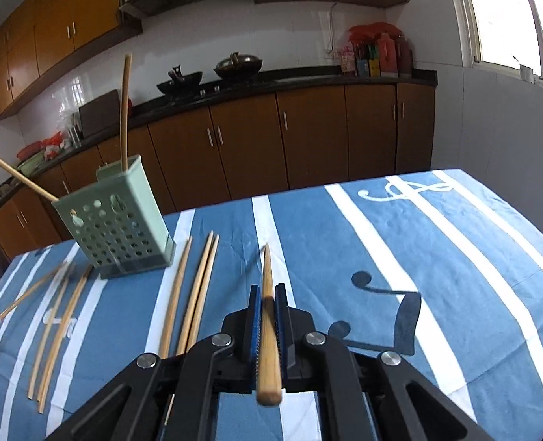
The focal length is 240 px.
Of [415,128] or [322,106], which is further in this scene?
[415,128]

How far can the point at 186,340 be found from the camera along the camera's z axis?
20.2 centimetres

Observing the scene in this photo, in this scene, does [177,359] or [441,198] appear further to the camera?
[441,198]

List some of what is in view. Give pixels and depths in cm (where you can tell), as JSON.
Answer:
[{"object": "holder", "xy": [119, 227], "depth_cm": 25.3}, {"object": "pale wooden chopstick", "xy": [268, 275]}, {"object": "cloth", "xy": [446, 251], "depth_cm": 24.9}]

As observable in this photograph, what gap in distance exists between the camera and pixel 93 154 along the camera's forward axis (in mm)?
1182

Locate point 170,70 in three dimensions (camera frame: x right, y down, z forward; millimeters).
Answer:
(-750, -1138, 1461)

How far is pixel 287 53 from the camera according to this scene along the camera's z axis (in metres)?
1.523

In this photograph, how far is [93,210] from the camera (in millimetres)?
231

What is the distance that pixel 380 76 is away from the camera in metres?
1.333

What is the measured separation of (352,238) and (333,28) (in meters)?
1.943

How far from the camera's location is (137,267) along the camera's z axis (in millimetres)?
291

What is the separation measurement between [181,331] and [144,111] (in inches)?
73.87

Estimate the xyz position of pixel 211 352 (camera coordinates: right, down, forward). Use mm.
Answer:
(-20, 43, 69)

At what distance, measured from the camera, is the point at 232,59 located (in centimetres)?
122.8

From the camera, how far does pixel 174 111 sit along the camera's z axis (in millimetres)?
1173

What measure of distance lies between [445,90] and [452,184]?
1.373m

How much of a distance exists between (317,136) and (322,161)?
0.546 feet

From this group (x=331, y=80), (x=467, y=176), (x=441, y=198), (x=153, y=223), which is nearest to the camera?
(x=153, y=223)
